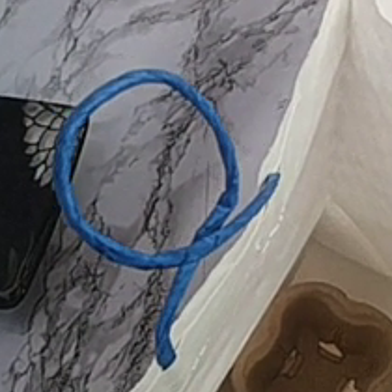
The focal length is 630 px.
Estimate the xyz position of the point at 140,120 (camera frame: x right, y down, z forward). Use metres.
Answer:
(-0.048, -0.067, 0.556)

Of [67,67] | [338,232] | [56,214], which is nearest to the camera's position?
[338,232]

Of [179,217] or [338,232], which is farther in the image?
[179,217]

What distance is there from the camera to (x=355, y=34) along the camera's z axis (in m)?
0.259

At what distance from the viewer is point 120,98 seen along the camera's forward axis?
22.50 inches

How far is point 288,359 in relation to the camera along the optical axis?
42.0cm

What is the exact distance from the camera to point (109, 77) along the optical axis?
58.4 centimetres

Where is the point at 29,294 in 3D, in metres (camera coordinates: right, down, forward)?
(-0.135, 0.080, 0.493)

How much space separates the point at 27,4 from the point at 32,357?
38.5cm

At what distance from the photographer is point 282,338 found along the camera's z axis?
422 mm

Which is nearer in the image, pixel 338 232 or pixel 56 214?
pixel 338 232

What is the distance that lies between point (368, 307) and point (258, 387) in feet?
0.300

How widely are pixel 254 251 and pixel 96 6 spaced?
1.574 ft

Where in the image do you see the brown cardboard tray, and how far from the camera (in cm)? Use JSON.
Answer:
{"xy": [329, 346], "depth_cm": 42.2}

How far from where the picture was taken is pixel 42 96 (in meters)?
0.585

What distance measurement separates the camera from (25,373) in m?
0.464

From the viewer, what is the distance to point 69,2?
638 millimetres

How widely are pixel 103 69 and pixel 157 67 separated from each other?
0.053 metres
